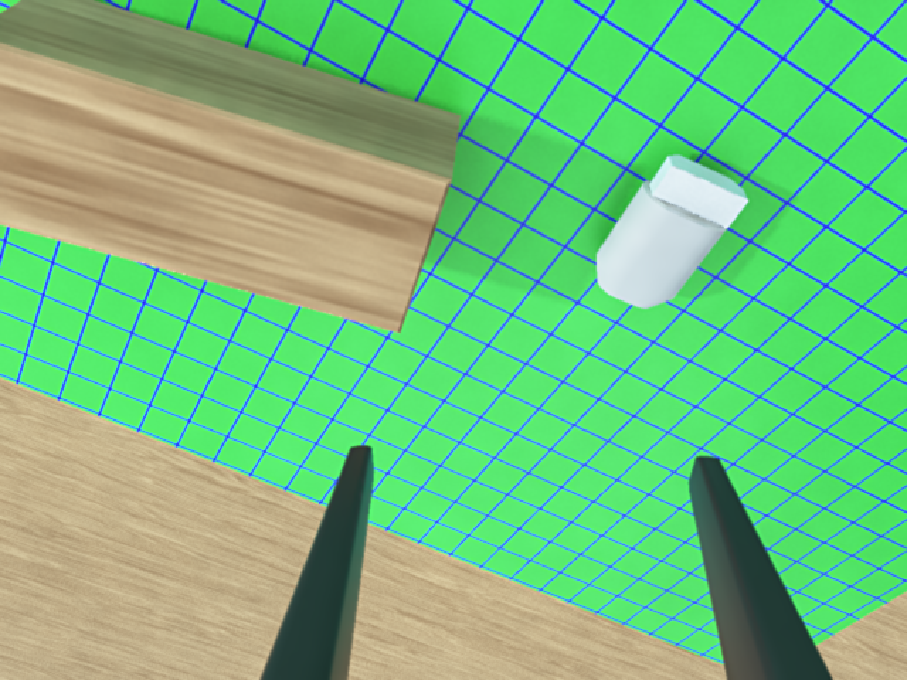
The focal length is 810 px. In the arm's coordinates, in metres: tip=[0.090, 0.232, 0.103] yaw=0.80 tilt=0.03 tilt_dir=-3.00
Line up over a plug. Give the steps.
Plug: at (666, 233)
Where the gripper would land: (525, 182)
Offset right in the image ≈ 0.035 m
Offset up in the image ≈ -0.005 m
Image right, in the arm's axes = (cos(yaw), sin(yaw)) = (cos(0.80), sin(0.80)) = (0.697, 0.717)
Image up, in the arm's axes = (-sin(yaw), cos(yaw)) = (-0.717, 0.697)
Move = offset right × image right + offset up × image up = 0.035 × (0.697, 0.717) + (-0.005) × (-0.717, 0.697) = (0.028, 0.022) m
Goal = tip + move = (0.090, 0.232) + (0.028, 0.022) = (0.118, 0.254) m
Length of the move = √(0.028² + 0.022²) = 0.036 m
Lined up already (within 0.02 m)? 0.036 ≥ 0.02, so no
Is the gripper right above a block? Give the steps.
Block: at (217, 160)
Where the gripper would land: (525, 182)
Offset right in the image ≈ -0.067 m
Offset up in the image ≈ 0.021 m
Image right, in the arm's axes = (cos(yaw), sin(yaw)) = (cos(0.80), sin(0.80)) = (0.697, 0.717)
Image up, in the arm's axes = (-sin(yaw), cos(yaw)) = (-0.717, 0.697)
Move = offset right × image right + offset up × image up = -0.067 × (0.697, 0.717) + 0.021 × (-0.717, 0.697) = (-0.062, -0.033) m
Goal = tip + move = (0.090, 0.232) + (-0.062, -0.033) = (0.028, 0.199) m
Length of the move = √((-0.062)² + (-0.033)²) = 0.070 m
Lined up (within 0.02 m)? 0.070 ≥ 0.02, so no
